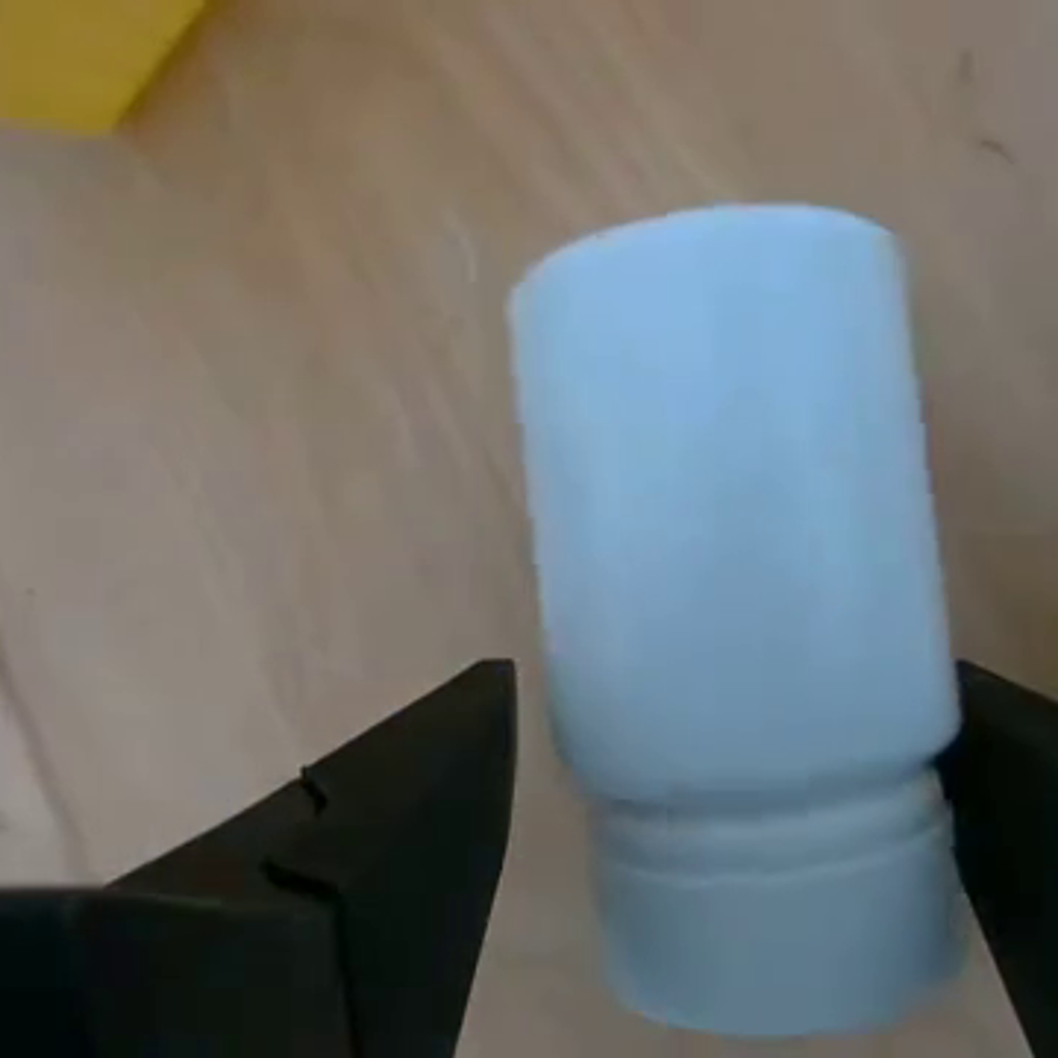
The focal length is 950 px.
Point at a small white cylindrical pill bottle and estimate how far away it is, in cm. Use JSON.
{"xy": [739, 589], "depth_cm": 7.7}
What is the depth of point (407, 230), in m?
0.128
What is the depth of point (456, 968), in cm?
8.2
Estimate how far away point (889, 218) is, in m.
0.107
